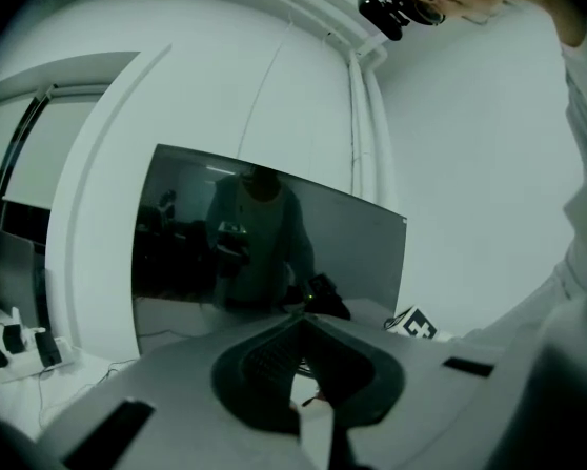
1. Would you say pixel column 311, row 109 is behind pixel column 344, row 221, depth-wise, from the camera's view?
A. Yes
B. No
A
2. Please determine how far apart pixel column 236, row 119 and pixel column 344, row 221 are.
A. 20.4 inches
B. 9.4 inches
A
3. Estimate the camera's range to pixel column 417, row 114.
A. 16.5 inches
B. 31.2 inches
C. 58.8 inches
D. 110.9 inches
B
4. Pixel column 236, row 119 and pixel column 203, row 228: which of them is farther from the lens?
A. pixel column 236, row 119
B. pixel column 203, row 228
A
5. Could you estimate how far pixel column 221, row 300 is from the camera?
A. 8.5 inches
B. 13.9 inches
A
